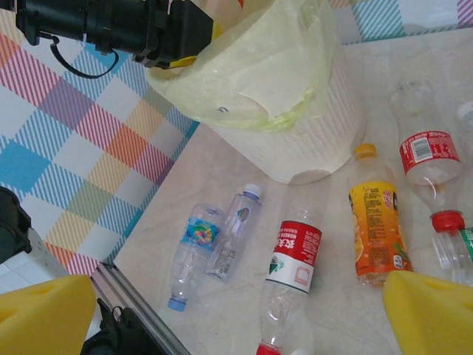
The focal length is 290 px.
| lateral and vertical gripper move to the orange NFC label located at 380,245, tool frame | 6.8 inches to the right, 5.9 inches down |
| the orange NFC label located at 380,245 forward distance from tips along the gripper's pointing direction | 8.1 inches |
